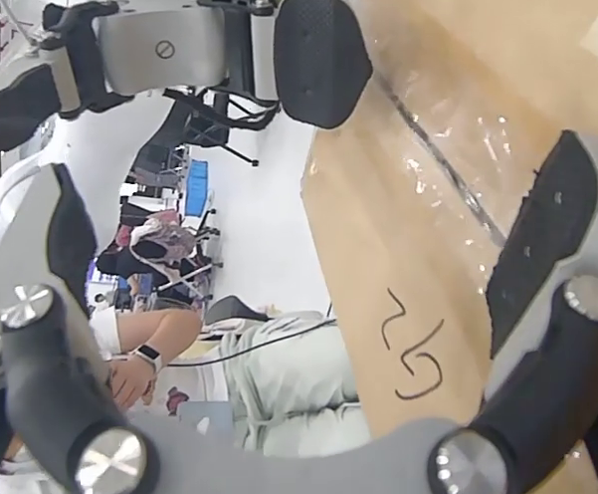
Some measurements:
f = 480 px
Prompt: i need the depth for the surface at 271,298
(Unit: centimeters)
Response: 281.2 cm

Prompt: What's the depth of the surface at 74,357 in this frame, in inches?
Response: 3.1 in

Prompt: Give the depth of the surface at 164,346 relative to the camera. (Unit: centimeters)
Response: 100.5 cm

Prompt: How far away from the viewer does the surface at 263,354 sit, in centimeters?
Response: 102.2 cm

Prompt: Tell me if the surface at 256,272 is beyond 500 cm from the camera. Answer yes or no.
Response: no

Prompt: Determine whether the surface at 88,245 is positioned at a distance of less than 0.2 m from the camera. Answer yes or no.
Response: yes

